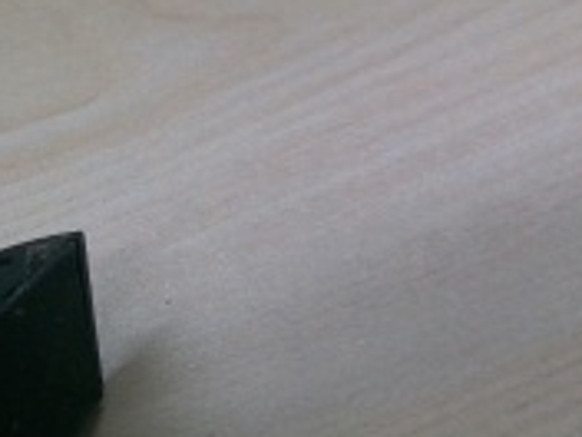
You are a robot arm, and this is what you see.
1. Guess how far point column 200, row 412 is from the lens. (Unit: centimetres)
10.3 centimetres
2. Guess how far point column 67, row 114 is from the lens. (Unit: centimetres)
12.8 centimetres
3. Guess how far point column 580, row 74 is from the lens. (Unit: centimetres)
11.8 centimetres
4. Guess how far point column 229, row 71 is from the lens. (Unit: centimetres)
12.8 centimetres
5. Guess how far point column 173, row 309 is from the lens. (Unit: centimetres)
11.0 centimetres
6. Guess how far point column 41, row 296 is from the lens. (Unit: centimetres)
7.9 centimetres
